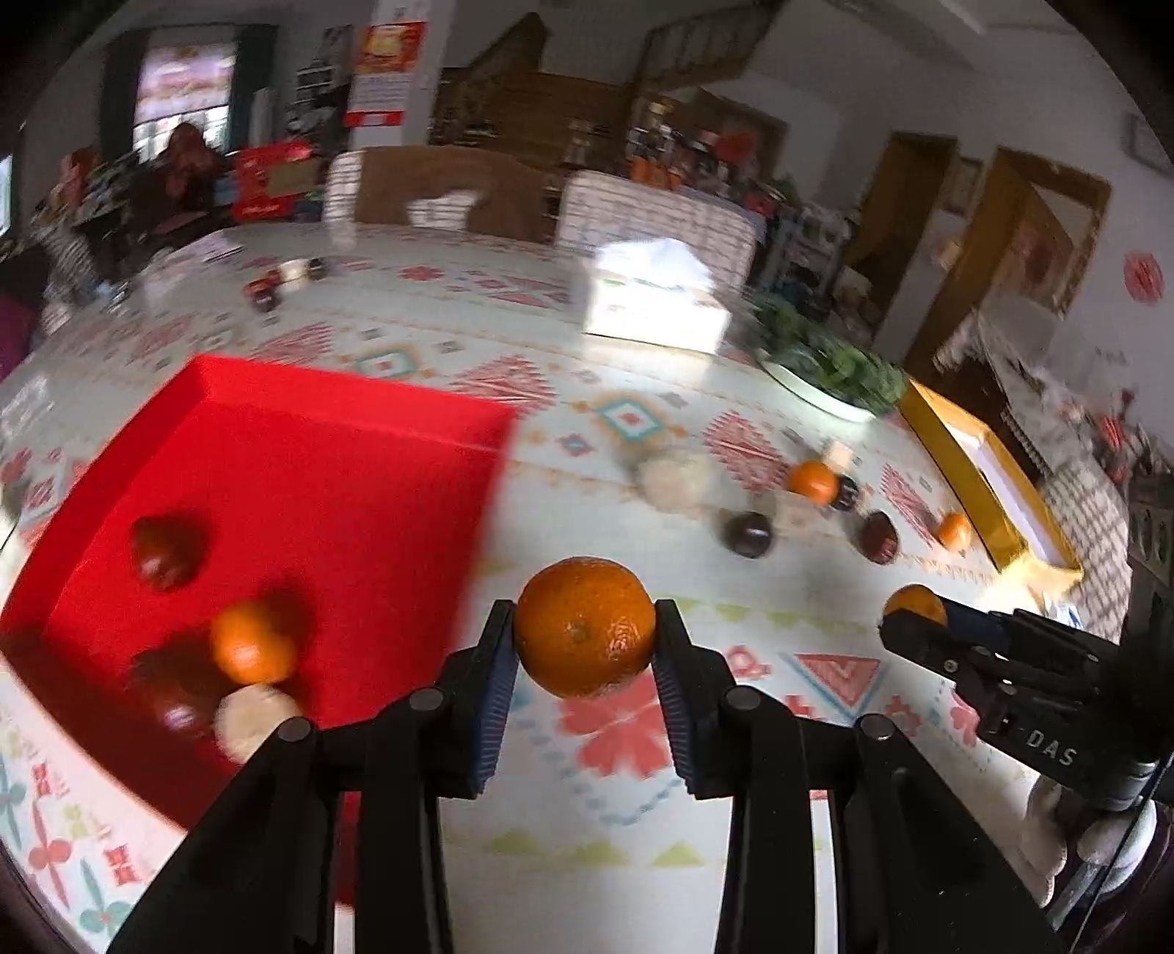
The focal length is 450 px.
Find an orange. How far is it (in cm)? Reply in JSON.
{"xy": [585, 621], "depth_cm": 9.9}
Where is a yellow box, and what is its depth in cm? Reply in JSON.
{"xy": [931, 415], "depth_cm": 44.8}
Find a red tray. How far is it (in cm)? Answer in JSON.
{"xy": [340, 494], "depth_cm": 20.8}
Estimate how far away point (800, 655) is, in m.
0.207
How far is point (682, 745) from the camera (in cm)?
7.7
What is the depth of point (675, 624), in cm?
10.5
